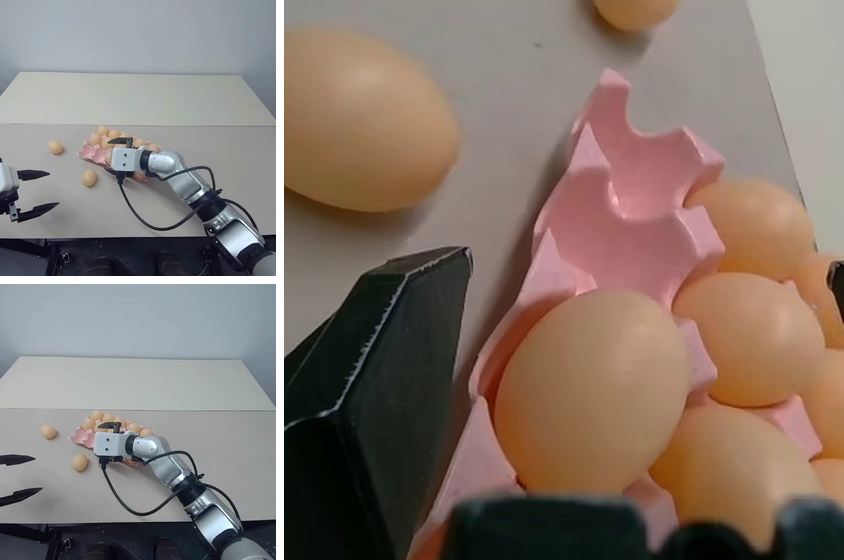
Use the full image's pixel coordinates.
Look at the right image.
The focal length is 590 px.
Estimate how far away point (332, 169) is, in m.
0.12
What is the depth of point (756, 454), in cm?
13.5
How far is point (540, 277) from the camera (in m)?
0.14
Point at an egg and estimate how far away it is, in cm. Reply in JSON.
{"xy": [592, 388], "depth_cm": 11.9}
